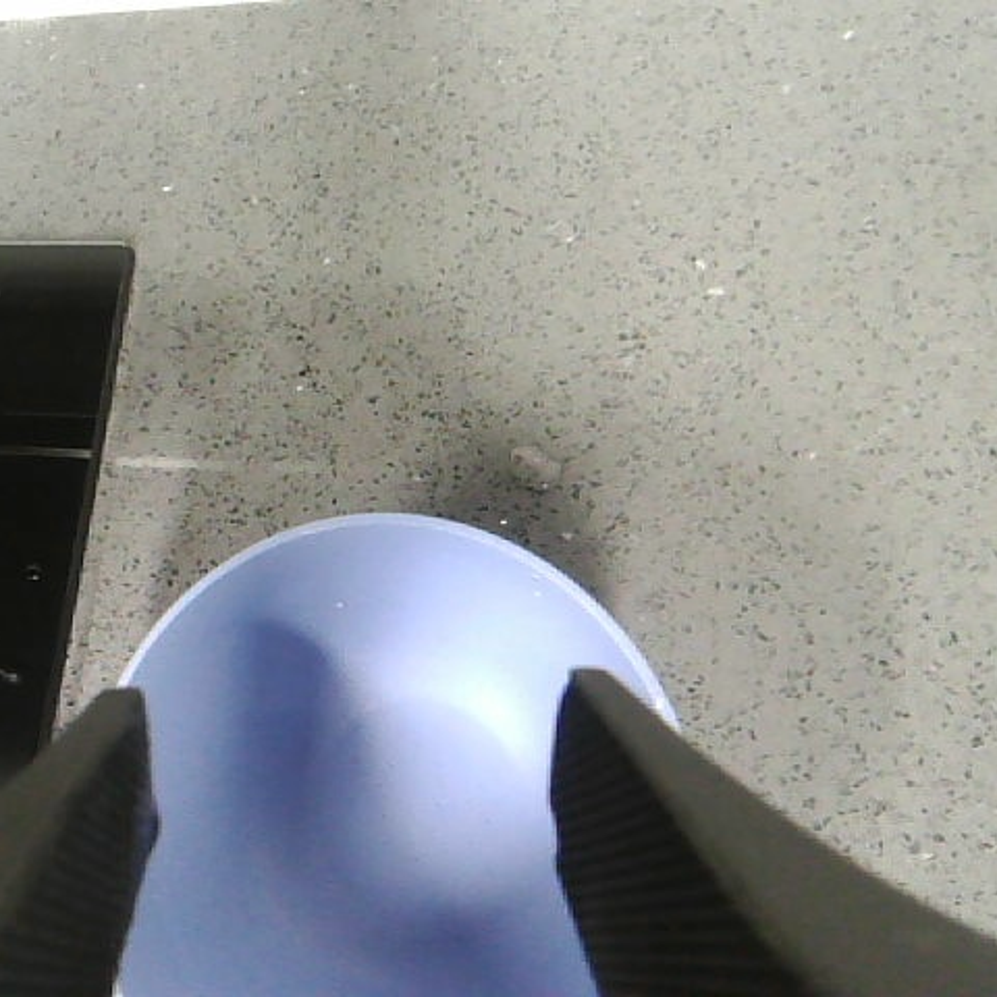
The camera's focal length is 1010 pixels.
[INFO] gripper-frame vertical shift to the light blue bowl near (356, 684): 10 cm down
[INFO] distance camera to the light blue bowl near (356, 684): 31 cm
